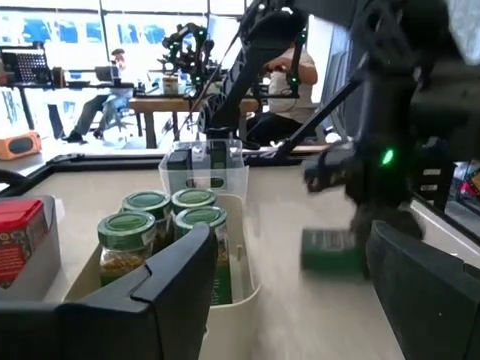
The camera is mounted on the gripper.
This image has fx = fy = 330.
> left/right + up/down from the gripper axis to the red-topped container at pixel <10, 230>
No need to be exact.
You'd move 0.25m left and 0.09m down.
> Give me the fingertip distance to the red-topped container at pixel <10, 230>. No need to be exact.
It's 0.32m.
